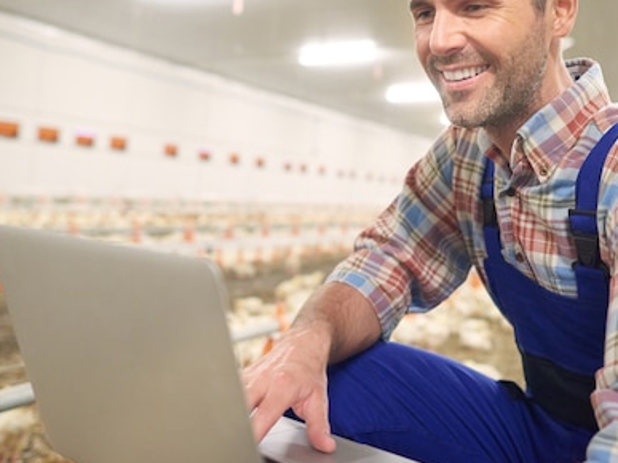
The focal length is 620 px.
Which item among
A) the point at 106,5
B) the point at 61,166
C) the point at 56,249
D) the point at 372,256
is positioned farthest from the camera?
the point at 61,166

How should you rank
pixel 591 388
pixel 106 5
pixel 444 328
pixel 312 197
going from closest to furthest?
1. pixel 591 388
2. pixel 444 328
3. pixel 106 5
4. pixel 312 197

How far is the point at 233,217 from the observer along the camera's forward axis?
6.95m

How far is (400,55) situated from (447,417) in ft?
13.2

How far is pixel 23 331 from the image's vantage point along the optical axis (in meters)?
0.84

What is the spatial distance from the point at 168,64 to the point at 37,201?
1811mm

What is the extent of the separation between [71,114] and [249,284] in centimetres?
229

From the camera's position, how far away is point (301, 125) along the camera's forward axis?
6.57m

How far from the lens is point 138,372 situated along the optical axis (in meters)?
0.64

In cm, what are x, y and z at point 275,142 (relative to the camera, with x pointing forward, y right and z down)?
(658, -36, -94)

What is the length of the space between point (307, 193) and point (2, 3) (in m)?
3.43

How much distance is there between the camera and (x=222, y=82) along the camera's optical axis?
644 centimetres

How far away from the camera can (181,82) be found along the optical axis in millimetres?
6211

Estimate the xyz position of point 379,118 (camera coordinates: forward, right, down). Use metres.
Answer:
(5.86, 0.66, -1.07)

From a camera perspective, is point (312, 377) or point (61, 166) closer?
point (312, 377)

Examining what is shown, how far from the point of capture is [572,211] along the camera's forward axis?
942mm

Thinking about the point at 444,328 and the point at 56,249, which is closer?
the point at 56,249

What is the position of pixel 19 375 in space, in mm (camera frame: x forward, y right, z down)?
(2473, -1154, 576)

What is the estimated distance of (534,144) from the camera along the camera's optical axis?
104 cm

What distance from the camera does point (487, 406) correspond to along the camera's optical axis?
1.19m

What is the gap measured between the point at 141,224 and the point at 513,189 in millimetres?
5036

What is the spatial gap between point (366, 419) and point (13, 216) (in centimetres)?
466

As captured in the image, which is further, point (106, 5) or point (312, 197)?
point (312, 197)
